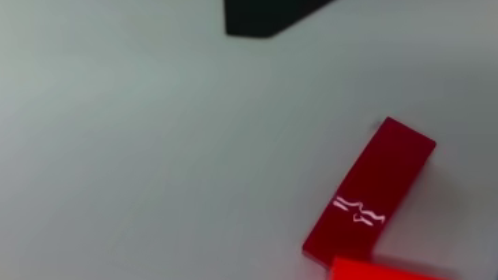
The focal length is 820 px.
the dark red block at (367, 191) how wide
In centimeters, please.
1.6 cm

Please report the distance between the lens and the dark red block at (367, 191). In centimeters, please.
22.2 cm

